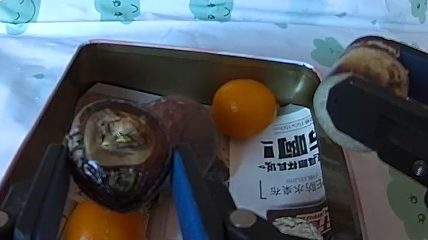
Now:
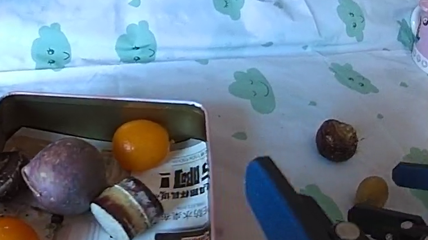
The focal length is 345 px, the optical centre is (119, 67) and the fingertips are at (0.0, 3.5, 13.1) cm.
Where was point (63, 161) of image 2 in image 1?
[177, 123]
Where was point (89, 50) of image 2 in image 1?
[160, 3]
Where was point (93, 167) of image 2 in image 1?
[207, 132]
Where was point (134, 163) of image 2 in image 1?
[238, 128]
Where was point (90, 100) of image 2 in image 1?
[188, 53]
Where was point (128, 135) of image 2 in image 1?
[233, 96]
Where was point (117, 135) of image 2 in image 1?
[219, 96]
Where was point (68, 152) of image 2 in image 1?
[182, 112]
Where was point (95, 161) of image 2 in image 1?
[208, 125]
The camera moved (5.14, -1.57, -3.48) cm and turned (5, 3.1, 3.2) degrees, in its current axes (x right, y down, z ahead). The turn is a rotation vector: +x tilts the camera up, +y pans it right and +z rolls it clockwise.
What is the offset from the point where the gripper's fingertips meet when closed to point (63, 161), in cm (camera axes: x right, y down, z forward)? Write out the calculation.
Same point in image 1: (177, 123)
Lens distortion: small
Corrected for the turn = (177, 123) rotated by (-5, -3.1, -3.2) degrees = (163, 151)
Shift in x = 163 - 63 = 100 px
Pixels from centre = 163 - 119 = 44 px
Depth = (focal length * move right - pixels from centre * move ahead) / shift = (345 * 5.14 - 44 * (-3.48)) / 100 = (1773.3 - (-153.12)) / 100 = 1926.42 / 100 = 19.3 cm
Right of the camera: about -3.2 cm
Down from the camera: about 5.4 cm
From the fingertips = (right, down, depth) - fingertips = (-3.2, 5.4, 19.3) - (0.0, 3.5, 13.1) = (-3.2, 1.9, 6.2) cm
Is that point where the fingertips would close? no
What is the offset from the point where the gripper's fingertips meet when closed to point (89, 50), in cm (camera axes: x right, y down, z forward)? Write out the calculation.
Same point in image 1: (160, 3)
Lens distortion: small
Corrected for the turn = (160, 3) rotated by (-5, -3.1, -3.2) degrees = (138, 32)
Shift in x = 138 - 89 = 49 px
Pixels from centre = 138 - 119 = 19 px
Depth = (focal length * move right - pixels from centre * move ahead) / shift = (345 * 5.14 - 19 * (-3.48)) / 49 = (1773.3 - (-66.12)) / 49 = 1839.42 / 49 = 37.5 cm
Right of the camera = (x - centre x) * depth / focal length = (89 - 119) * 37.5 / 345 = -3.3 cm
Down from the camera = (y - centre y) * depth / focal length = (50 - 67) * 37.5 / 345 = -1.8 cm
From the fingertips = (right, down, depth) - fingertips = (-3.3, -1.8, 37.5) - (0.0, 3.5, 13.1) = (-3.3, -5.3, 24.4) cm
Is that point where the fingertips would close? no
